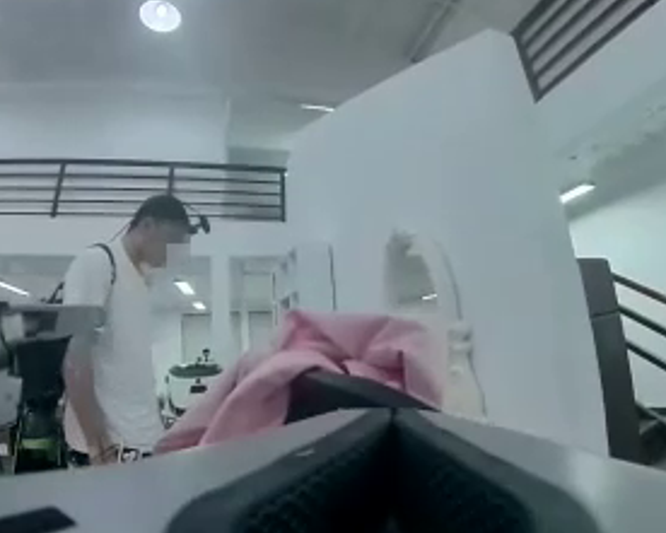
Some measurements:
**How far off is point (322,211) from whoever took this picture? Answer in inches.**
It's roughly 117.4 in from the lens.

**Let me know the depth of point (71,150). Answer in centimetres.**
It's 544.1 cm away.

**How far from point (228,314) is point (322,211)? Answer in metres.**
2.387 m

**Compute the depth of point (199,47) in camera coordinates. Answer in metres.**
Estimated at 5.716 m.

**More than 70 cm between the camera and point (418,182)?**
yes

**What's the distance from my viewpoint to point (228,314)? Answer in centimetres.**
Approximately 471.1 cm.

